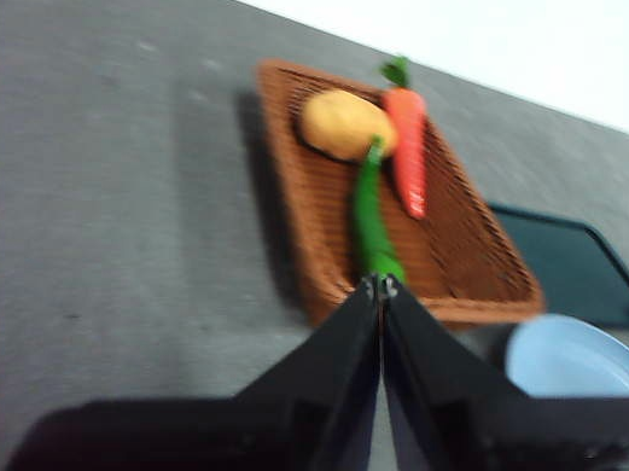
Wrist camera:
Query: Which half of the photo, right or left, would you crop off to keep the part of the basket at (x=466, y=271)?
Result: left
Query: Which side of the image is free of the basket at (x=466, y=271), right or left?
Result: left
